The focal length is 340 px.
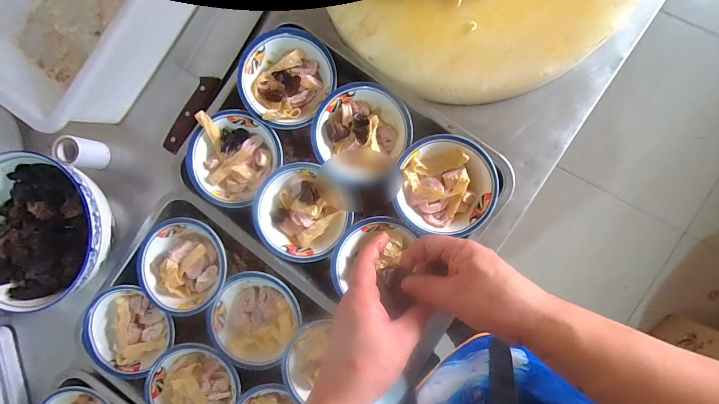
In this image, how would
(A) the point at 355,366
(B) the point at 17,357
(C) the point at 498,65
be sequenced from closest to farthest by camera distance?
(A) the point at 355,366 < (C) the point at 498,65 < (B) the point at 17,357

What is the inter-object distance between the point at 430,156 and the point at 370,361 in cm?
26.7

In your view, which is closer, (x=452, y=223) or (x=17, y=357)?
(x=452, y=223)

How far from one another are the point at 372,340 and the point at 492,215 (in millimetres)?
227

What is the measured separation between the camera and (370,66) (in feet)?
1.437

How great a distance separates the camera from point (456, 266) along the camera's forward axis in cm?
32.1

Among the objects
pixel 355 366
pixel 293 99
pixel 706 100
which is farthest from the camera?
pixel 706 100

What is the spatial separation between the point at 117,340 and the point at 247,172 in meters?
0.303

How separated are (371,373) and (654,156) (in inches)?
48.36

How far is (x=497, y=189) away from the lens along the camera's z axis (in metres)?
0.424

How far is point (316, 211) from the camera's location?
0.449 metres

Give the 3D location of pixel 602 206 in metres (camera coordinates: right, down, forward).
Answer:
(0.795, 0.015, 1.124)

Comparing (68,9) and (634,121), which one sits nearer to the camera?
(68,9)

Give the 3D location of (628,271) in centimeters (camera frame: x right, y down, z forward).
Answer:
(86.4, 22.4, 110.8)

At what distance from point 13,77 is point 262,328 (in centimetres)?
47.7

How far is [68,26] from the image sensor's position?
1.755 ft

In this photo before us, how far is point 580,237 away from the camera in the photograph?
3.765 ft

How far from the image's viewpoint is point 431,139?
43.3 centimetres

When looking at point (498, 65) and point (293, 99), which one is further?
point (293, 99)

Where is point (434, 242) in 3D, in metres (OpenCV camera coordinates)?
(0.075, 0.040, 0.342)

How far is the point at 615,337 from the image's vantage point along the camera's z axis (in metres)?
0.255

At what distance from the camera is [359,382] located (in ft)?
0.916

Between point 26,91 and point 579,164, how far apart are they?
133.6cm
